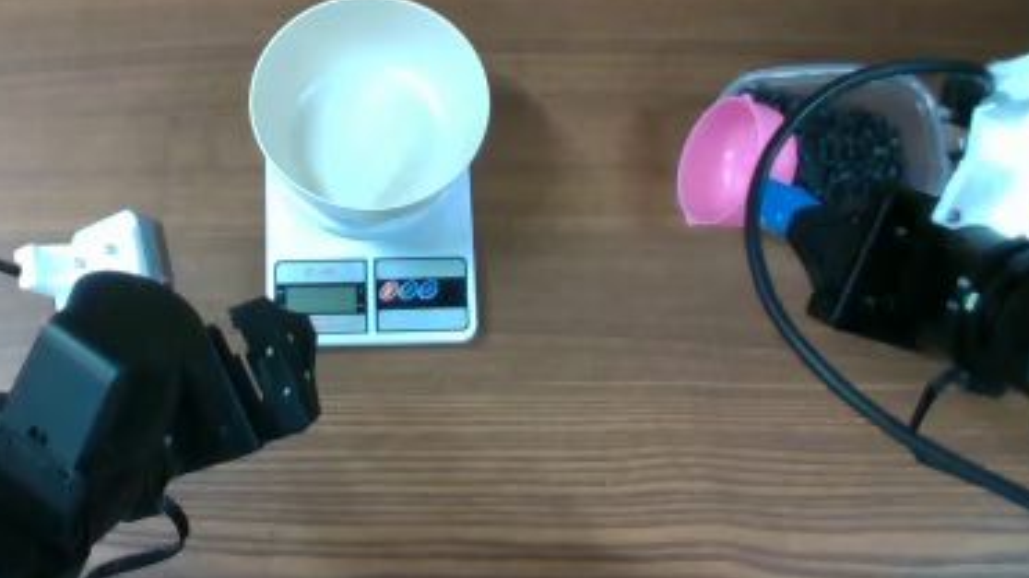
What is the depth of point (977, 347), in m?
0.507
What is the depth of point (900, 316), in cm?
54.8
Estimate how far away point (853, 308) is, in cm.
54.5
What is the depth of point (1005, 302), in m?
0.494
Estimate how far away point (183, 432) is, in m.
0.588
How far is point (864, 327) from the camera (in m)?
0.550
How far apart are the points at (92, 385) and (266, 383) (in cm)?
15.4
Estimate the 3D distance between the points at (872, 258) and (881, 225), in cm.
1.5
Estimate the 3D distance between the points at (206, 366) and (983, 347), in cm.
33.3
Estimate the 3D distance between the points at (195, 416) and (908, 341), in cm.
32.5
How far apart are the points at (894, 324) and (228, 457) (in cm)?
30.8
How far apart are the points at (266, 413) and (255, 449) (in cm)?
2.3
